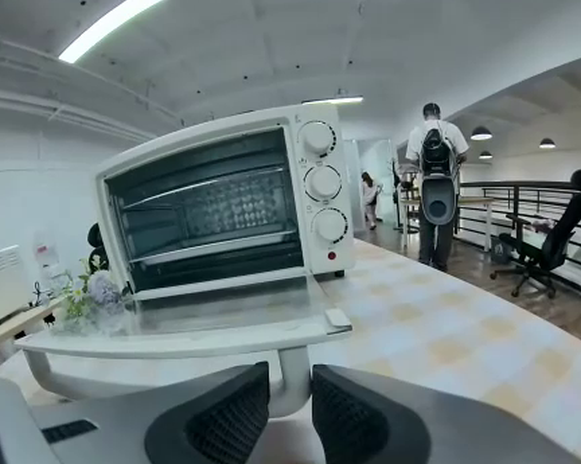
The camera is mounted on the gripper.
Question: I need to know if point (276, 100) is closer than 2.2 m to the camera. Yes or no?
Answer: no

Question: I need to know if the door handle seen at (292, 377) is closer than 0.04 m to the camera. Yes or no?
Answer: no

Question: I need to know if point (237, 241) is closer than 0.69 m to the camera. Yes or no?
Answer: yes

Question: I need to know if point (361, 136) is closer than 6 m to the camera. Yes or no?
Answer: yes

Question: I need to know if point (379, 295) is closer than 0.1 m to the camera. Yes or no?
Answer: no

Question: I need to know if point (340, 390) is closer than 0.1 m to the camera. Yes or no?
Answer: yes

